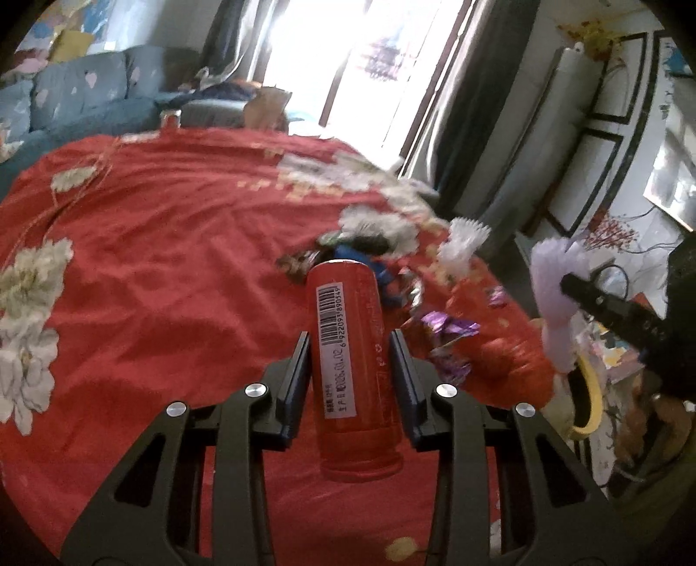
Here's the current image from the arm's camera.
Pushing the red floral cloth @ x=152, y=261 to the red can @ x=355, y=370 moves it, in depth from the camera, closer
For the red floral cloth @ x=152, y=261 to be centred across the width of the image, it must move to the right.
Left/right direction to push the red can @ x=355, y=370 to the red floral cloth @ x=152, y=261: left.
In this shot, the vertical image direction of the red can @ x=355, y=370 with respect to the red floral cloth @ x=152, y=261 is down.
